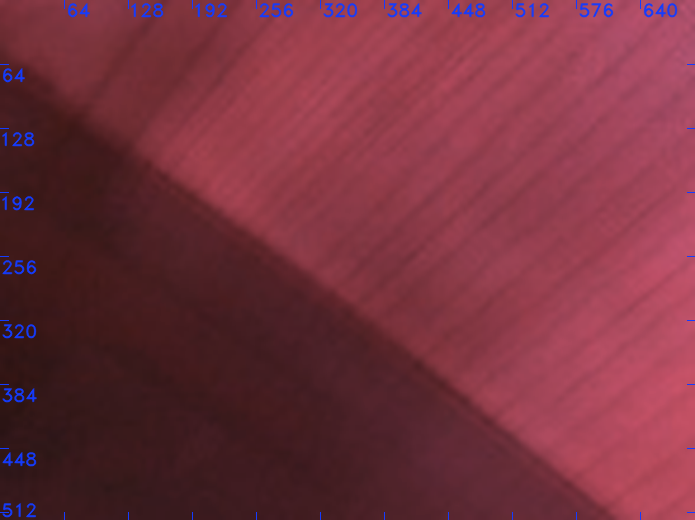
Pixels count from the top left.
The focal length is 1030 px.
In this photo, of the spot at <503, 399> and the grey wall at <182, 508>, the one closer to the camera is the grey wall at <182, 508>.
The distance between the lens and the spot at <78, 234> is 14.4 cm.
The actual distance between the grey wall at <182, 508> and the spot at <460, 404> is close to 8.1 cm.
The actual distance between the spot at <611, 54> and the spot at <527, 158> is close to 2.0 cm.
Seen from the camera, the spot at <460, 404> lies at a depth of 17.6 cm.
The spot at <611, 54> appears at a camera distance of 14.9 cm.
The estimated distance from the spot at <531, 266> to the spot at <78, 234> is 6.9 cm.
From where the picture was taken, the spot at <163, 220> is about 16.0 cm away.
